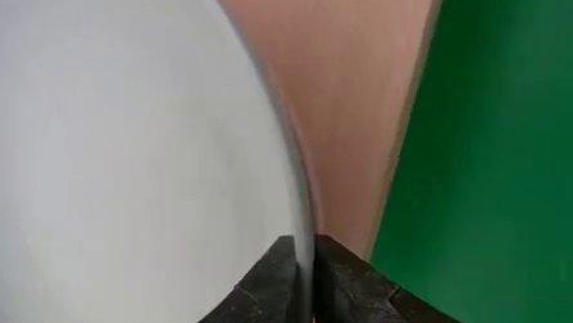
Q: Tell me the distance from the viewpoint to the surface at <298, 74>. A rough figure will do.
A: 6 inches
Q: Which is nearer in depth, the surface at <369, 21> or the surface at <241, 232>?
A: The surface at <241, 232>
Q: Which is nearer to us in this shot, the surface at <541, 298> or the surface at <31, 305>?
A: The surface at <31, 305>
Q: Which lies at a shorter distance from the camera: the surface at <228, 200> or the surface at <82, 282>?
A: The surface at <228, 200>
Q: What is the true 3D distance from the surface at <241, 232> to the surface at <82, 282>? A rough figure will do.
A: 3 inches
